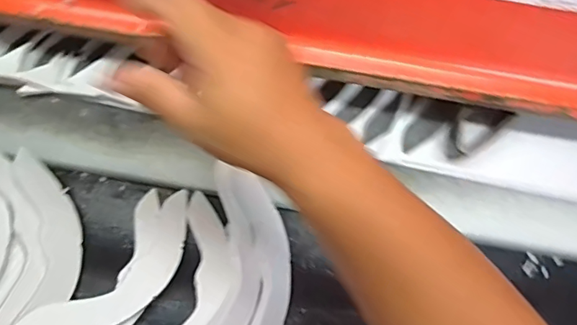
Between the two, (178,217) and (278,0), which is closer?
(278,0)

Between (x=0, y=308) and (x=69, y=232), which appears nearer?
(x=0, y=308)

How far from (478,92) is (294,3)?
0.623 feet

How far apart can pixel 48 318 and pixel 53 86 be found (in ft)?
0.708

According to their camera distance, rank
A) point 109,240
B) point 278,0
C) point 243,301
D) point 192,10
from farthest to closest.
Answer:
point 109,240, point 243,301, point 278,0, point 192,10

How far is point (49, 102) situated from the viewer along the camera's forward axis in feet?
1.578

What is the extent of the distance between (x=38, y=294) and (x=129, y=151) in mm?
151

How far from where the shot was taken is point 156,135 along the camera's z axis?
0.482 metres

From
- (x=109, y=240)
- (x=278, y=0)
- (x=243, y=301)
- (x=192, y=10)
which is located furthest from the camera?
(x=109, y=240)

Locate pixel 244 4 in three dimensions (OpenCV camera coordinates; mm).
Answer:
(-36, -127, 382)

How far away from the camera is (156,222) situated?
18.94 inches

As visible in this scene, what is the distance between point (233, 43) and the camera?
0.257 m

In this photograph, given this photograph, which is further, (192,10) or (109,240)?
(109,240)

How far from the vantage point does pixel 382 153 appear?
0.489 metres

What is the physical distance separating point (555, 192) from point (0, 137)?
561 millimetres

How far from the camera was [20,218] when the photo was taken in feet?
1.489

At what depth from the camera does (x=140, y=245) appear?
47.1 cm

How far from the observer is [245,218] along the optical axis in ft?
1.536

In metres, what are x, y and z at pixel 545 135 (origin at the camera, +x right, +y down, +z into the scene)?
(0.263, -0.029, 0.522)

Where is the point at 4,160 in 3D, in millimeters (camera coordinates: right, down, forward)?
(-280, -3, 465)

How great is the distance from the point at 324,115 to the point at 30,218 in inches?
12.71

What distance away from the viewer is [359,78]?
0.444 metres

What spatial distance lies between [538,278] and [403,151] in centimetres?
19.4
